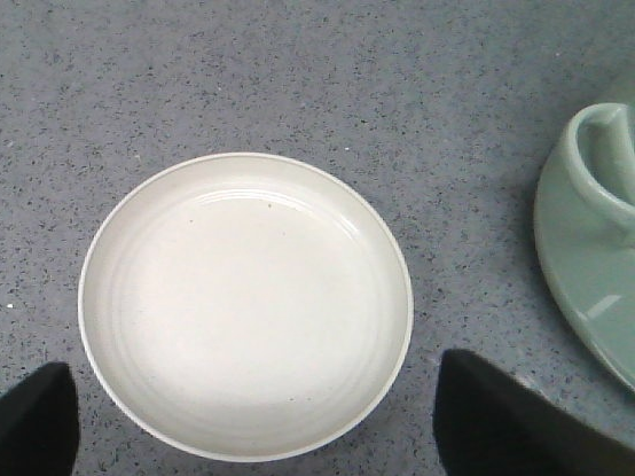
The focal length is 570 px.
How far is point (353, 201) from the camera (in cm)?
36.7
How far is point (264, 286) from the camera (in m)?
0.35
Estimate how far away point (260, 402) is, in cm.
31.9
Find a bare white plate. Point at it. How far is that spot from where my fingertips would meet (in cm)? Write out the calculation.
Where the fingertips would meet: at (255, 393), depth ≈ 12.0 cm
Bare white plate: at (247, 301), depth ≈ 34.7 cm
Forward = object depth − fingertip depth = 34.7 − 12.0 = 22.7 cm
Right of the fingertips ≈ -0.5 cm
Down from the fingertips ≈ 0.0 cm
Total distance = √(forward² + right² + down²) = √(22.7² + (-0.5)² + 0.0²) = 22.7 cm
